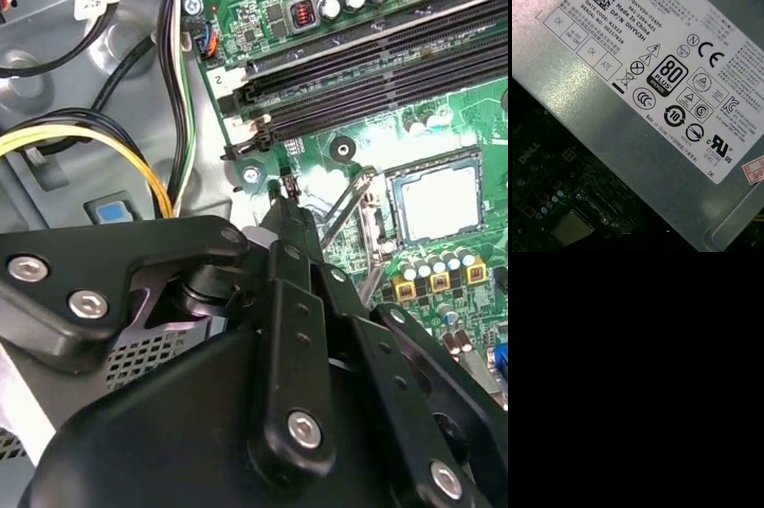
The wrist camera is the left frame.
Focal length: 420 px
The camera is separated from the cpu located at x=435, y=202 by 19.6 cm.
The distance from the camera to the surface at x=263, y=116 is 17.8 cm.
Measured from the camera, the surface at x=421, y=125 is 18.3 cm away.
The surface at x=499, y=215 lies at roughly 20.4 cm from the camera.
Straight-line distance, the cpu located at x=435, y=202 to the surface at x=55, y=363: 17.8 cm.
